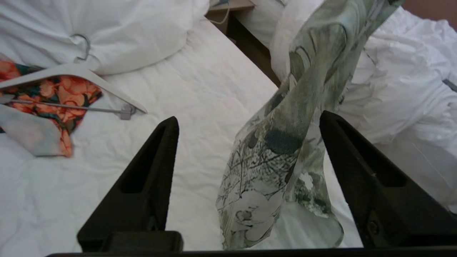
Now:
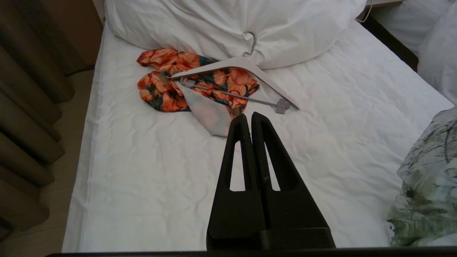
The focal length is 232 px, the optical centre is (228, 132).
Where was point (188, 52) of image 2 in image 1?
[1, 60]
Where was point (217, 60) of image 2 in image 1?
[42, 68]
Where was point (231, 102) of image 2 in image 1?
[63, 114]
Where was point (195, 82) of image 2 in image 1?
[15, 97]
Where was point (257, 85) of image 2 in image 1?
[99, 93]
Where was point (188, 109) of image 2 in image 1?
[2, 130]
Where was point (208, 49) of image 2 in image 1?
[28, 56]
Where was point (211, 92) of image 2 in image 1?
[33, 107]
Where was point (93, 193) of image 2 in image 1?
out of view
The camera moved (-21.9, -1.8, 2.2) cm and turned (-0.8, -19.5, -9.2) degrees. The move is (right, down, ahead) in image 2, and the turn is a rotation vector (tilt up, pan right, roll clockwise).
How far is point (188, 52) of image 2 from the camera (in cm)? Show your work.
Same point in image 1: (1, 60)
Lens distortion: small
With the camera's turn undone = (1, 60) rotated by (0.8, 19.5, 9.2) degrees = (130, 49)
Parallax in x = 130 − 188 = -58 px
Pixels from centre = 130 − 228 = -98 px
Depth = (focal length × move right − pixels from centre × move ahead) ÷ parallax = (232 × (-21.9) − (-98) × 2.2) ÷ (-58) = (-5080.8 − (-215.6)) ÷ (-58) = -4865.2 ÷ (-58) = 83.9 cm
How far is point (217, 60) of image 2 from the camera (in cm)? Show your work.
Same point in image 1: (42, 68)
Lens distortion: small
With the camera's turn undone = (42, 68) rotated by (0.8, 19.5, 9.2) degrees = (156, 57)
Parallax in x = 156 − 217 = -61 px
Pixels from centre = 156 − 228 = -72 px
Depth = (focal length × move right − pixels from centre × move ahead) ÷ parallax = (232 × (-21.9) − (-72) × 2.2) ÷ (-61) = (-5080.8 − (-158.4)) ÷ (-61) = -4922.4 ÷ (-61) = 80.7 cm
